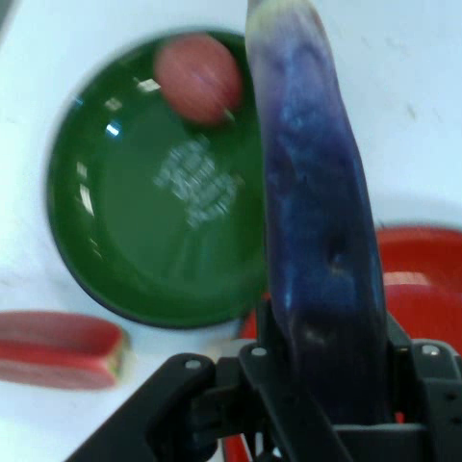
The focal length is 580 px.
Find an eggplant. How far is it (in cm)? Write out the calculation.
Position in the image: (318, 221)
Edge pixels: (266, 216), (369, 206)
Span in the image = √((369 − 266)² + (216 − 206)²) = 103 px
Physical span ≈ 2.8 cm
Distance = focal length × physical span / span in the image = 580 × 2.8 / 103 = 15.8 cm
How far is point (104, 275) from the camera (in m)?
0.442
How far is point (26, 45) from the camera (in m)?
0.519
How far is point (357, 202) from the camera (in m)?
0.154
